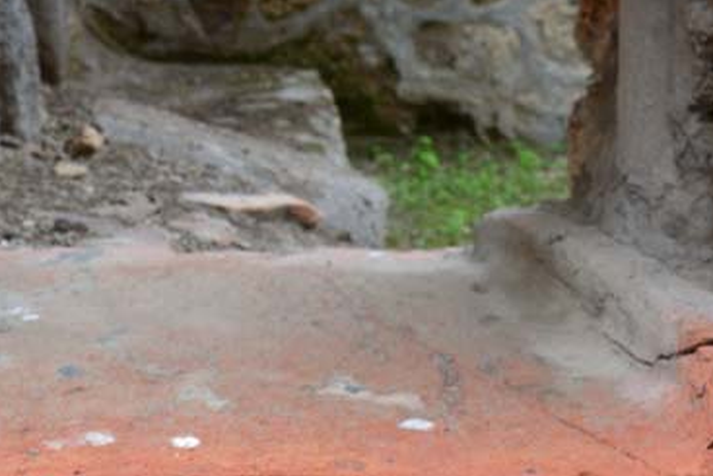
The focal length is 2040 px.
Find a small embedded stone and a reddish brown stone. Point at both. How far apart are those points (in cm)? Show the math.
Small embedded stone: at (257, 206), depth ≈ 133.3 cm
Reddish brown stone: at (168, 412), depth ≈ 83.4 cm
Gap in the image plane ≈ 9.2 cm
Depth gap = 133.3 - 83.4 = 49.9 cm
Straight-line distance = √(gap in the image plane² + depth gap²) = √(9.2² + 49.9²) = 50.7 cm
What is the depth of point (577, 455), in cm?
80.9
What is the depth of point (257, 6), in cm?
183.2
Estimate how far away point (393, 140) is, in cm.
184.5
